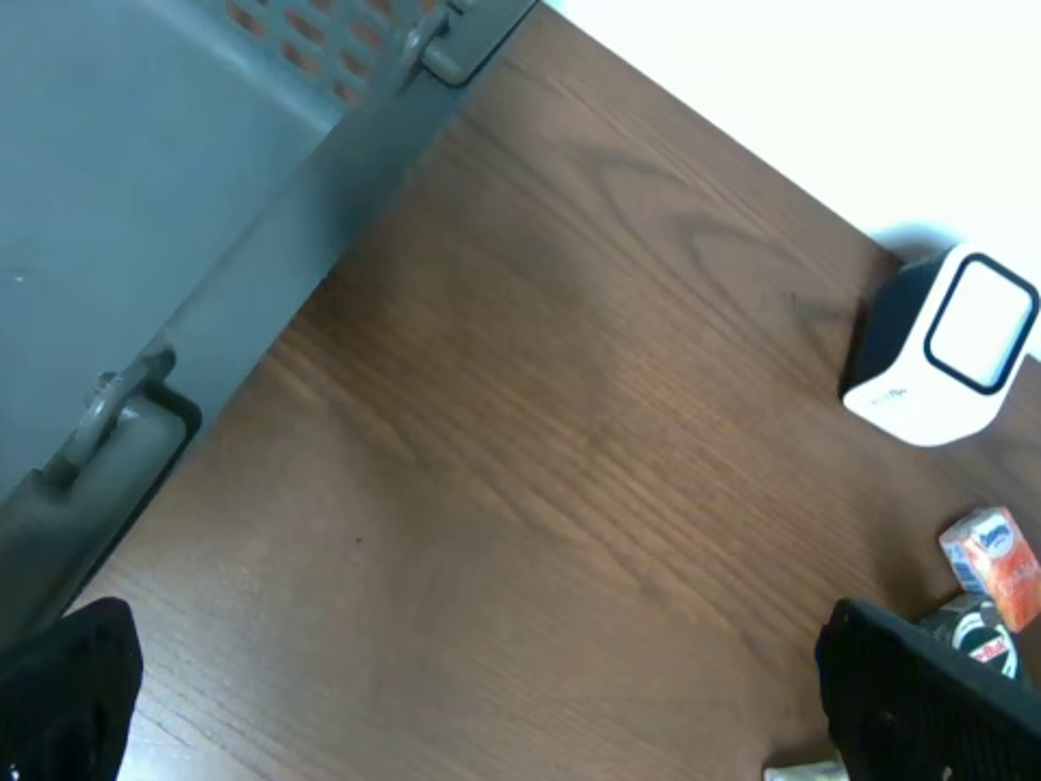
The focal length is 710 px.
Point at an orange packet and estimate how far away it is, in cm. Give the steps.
Position in the image: (985, 549)
Edges: (968, 518), (1027, 621)
Apparent span = sqrt((1027 - 968)^2 + (621 - 518)^2) = 119 px
Real span: about 8.0 cm
Distance from the camera = focal length * real span / apparent span = 710 * 8.0 / 119 = 47.7 cm
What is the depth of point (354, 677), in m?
0.373
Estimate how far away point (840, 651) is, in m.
0.090
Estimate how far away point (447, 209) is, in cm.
45.1
